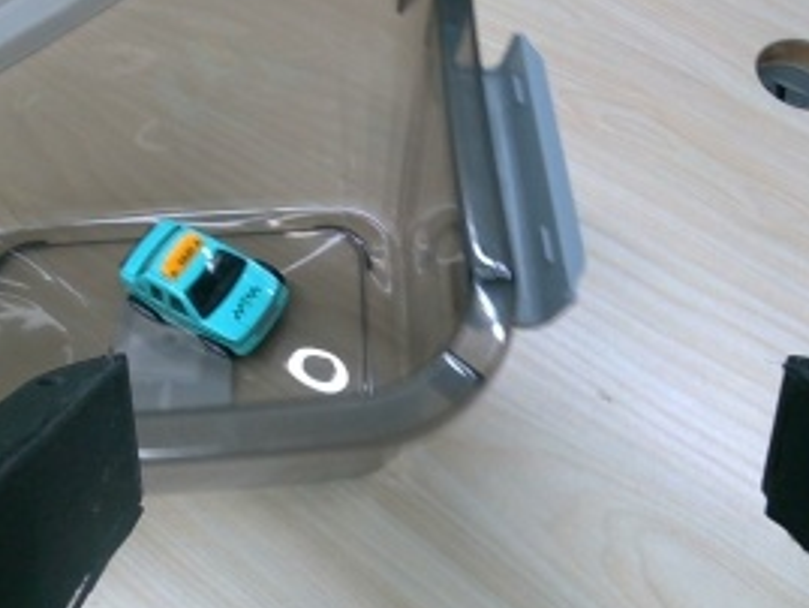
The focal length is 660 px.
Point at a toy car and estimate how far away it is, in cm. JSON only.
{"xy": [203, 290], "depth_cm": 25.4}
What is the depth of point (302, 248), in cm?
29.7
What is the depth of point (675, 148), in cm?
31.9
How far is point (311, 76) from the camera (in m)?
0.341
